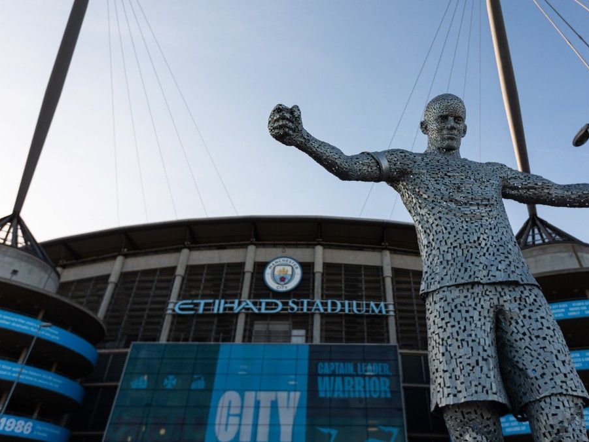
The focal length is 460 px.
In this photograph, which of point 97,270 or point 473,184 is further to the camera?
point 97,270

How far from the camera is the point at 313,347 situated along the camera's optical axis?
22.6 m

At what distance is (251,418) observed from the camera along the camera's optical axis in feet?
66.2

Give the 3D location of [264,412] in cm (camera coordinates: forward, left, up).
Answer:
(2036, 134, -851)

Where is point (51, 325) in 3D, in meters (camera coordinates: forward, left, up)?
(21.16, 11.07, -4.75)

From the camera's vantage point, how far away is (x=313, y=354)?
22.3 m

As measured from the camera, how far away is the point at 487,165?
3107mm

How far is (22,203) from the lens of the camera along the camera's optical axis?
2889 centimetres

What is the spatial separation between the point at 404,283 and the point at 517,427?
37.2 ft

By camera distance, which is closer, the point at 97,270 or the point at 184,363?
the point at 184,363

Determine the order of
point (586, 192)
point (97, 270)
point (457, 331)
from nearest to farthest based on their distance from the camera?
point (457, 331)
point (586, 192)
point (97, 270)

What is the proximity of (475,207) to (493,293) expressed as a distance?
57 cm

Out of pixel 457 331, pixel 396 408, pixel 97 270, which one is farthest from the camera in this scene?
pixel 97 270

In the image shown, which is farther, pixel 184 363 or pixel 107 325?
pixel 107 325

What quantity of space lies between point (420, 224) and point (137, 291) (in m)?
28.0

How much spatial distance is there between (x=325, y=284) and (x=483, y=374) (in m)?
25.4

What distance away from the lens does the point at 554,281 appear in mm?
21626

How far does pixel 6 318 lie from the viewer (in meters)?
20.4

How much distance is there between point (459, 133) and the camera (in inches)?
127

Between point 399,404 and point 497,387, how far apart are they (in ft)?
65.5

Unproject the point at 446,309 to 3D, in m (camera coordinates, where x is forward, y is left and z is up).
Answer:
(2.42, -0.82, -0.47)

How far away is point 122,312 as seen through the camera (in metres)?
27.5

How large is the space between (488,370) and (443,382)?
8.8 inches
